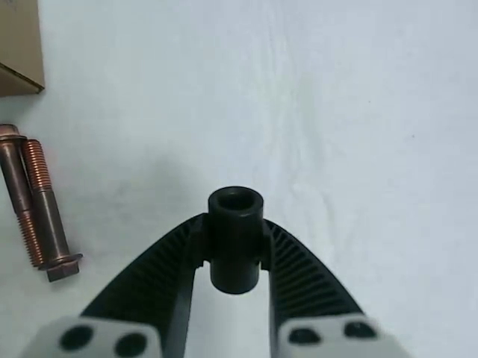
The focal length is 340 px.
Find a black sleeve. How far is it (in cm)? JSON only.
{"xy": [235, 216], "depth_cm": 12.0}
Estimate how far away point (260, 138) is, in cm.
18.0
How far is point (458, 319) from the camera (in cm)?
17.4
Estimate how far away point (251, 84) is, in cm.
18.2
